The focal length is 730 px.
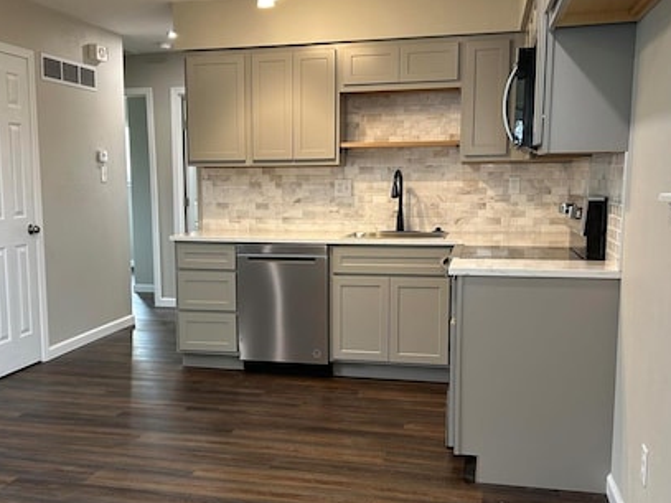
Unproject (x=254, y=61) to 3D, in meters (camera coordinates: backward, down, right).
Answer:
(-4.97, -1.28, -0.55)

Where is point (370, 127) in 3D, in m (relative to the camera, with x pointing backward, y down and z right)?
(-5.12, -0.85, 0.23)

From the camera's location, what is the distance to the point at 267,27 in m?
4.93

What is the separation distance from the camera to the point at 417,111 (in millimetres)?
5075

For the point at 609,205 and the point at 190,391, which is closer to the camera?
the point at 609,205

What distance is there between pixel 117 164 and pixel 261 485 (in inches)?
149

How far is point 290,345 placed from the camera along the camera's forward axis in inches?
186

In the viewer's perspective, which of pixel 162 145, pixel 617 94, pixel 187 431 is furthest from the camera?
pixel 162 145

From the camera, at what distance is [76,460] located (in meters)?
3.20

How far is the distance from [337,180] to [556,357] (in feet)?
8.56

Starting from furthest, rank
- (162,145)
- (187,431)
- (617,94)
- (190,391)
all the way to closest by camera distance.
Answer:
(162,145) > (190,391) > (187,431) > (617,94)

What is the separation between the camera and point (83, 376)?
463 cm

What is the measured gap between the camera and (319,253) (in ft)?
15.2

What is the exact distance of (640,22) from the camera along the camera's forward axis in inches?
107

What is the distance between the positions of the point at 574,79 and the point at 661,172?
71 cm

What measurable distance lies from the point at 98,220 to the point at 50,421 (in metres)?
2.32

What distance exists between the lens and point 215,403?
4.10 metres

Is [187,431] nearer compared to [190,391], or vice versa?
[187,431]

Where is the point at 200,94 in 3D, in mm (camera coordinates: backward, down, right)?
(-5048, -1086, -943)

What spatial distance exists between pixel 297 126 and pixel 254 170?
573 mm

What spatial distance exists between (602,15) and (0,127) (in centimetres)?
357

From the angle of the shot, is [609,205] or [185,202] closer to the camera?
[609,205]

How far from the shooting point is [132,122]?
8.06 metres
